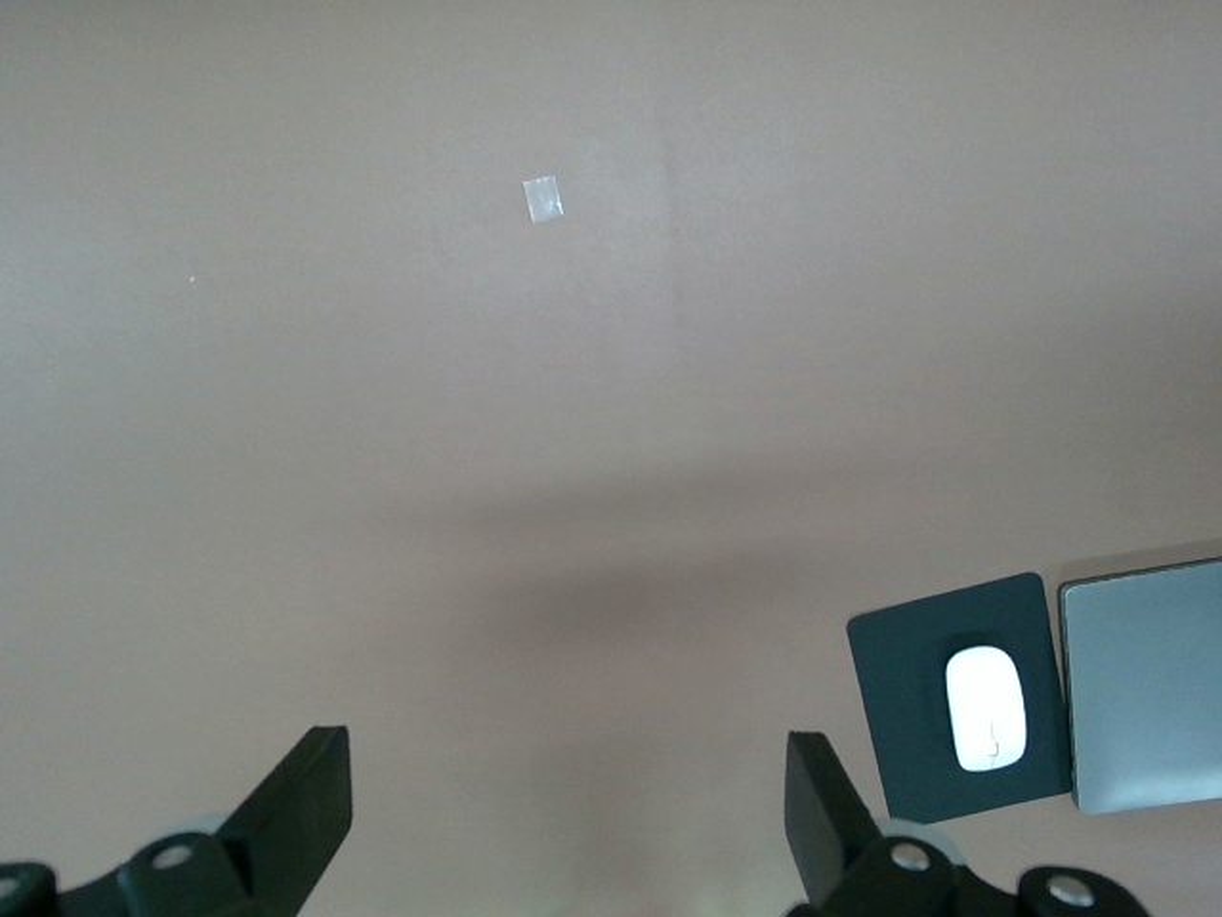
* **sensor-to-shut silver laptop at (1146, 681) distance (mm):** 607
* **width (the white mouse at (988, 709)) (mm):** 61
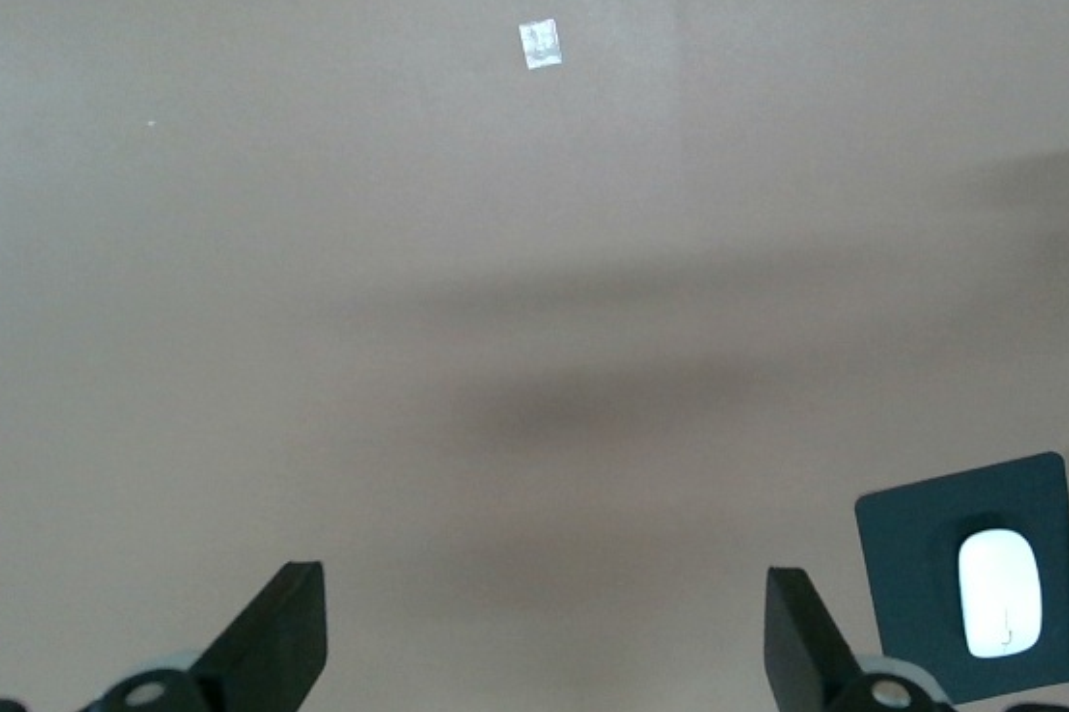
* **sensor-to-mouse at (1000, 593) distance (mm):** 576
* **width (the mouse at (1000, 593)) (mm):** 60
